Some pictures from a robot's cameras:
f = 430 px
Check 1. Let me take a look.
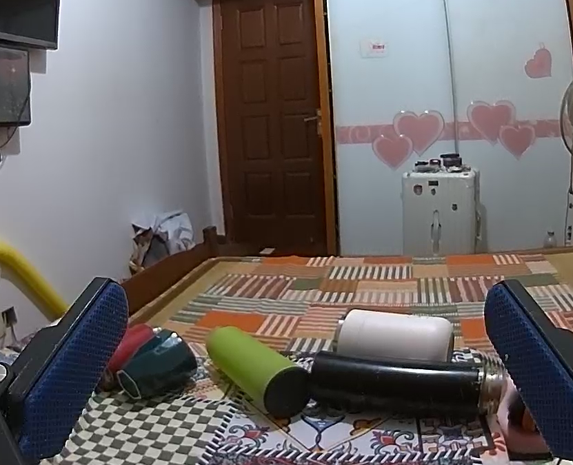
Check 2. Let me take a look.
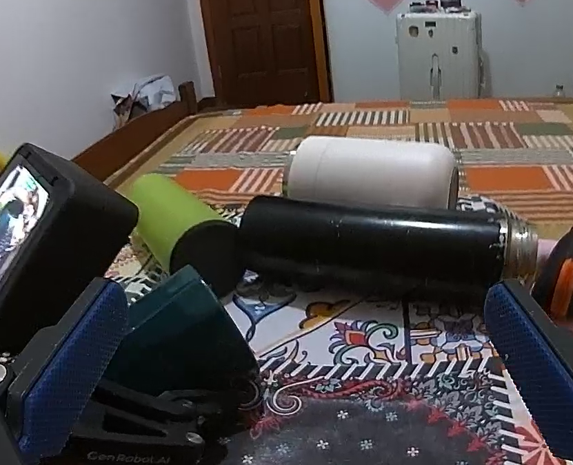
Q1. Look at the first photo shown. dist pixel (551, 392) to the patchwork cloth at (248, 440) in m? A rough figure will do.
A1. 0.4 m

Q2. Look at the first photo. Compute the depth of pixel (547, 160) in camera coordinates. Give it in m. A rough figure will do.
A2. 2.0 m

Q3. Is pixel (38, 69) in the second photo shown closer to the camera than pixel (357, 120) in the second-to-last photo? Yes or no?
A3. yes

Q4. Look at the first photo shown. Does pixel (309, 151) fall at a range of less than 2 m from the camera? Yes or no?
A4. no

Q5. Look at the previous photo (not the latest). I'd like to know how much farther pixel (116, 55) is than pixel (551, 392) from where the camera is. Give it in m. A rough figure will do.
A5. 1.9 m

